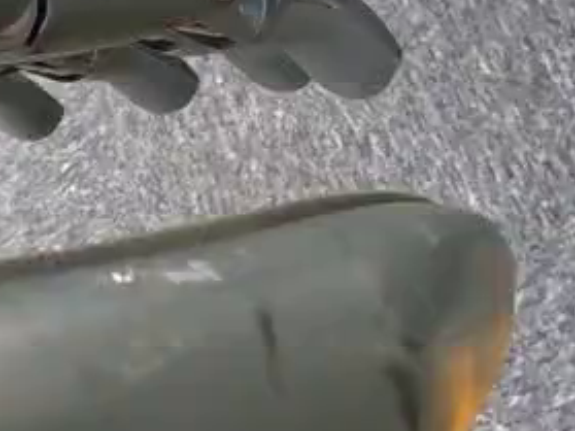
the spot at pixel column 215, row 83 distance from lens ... 870 mm
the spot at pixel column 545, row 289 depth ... 655 mm
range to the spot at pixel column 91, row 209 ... 914 mm
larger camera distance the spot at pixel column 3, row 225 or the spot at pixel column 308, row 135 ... The spot at pixel column 3, row 225
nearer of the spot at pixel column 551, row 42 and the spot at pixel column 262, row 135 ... The spot at pixel column 551, row 42
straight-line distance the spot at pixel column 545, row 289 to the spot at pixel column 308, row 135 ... 250 mm
